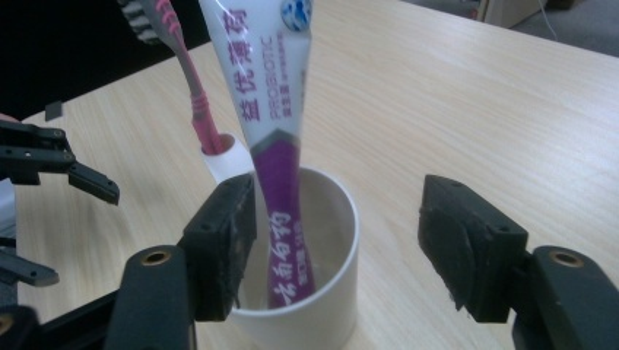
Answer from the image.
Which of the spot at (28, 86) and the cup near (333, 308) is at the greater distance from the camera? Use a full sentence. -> Out of the spot at (28, 86) and the cup near (333, 308), the one further from the camera is the spot at (28, 86).
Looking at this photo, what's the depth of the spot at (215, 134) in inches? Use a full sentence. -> The range from the camera to the spot at (215, 134) is 7.3 in.
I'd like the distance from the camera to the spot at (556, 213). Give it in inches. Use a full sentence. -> Measured from the camera, the spot at (556, 213) is 9.1 in away.
